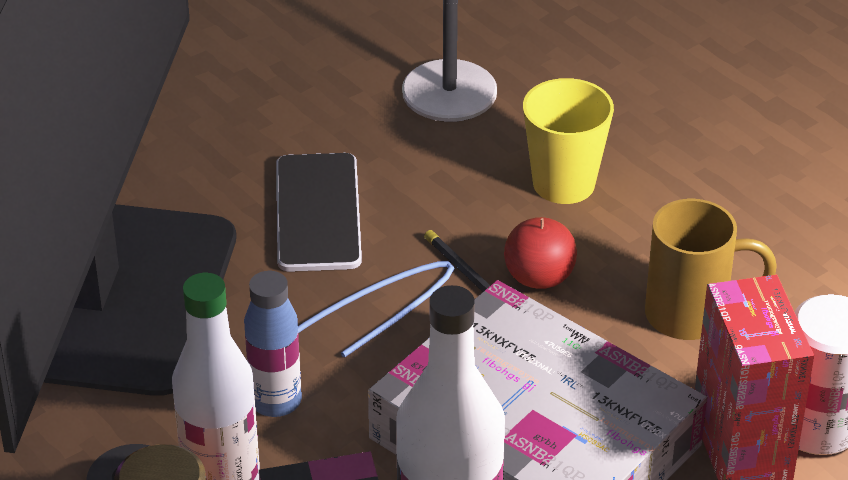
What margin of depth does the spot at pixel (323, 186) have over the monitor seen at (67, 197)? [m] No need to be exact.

0.3

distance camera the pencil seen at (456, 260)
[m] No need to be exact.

1.9

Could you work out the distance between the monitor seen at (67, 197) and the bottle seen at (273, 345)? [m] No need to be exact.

0.2

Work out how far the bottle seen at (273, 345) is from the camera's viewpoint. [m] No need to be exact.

1.8

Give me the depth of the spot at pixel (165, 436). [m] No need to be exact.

1.8

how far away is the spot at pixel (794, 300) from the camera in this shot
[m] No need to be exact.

1.9

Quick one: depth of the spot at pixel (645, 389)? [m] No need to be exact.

1.7

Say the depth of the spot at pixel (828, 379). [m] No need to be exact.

1.7

